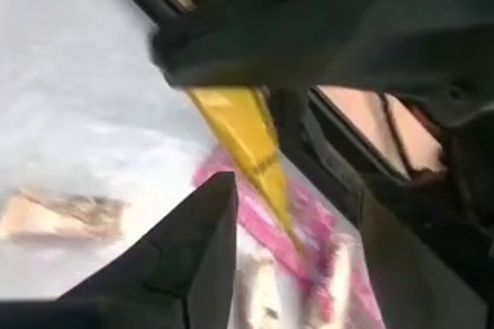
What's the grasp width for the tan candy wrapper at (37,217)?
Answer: My estimate is 2.0 cm.
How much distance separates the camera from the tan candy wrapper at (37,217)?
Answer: 25.7 cm, roughly.
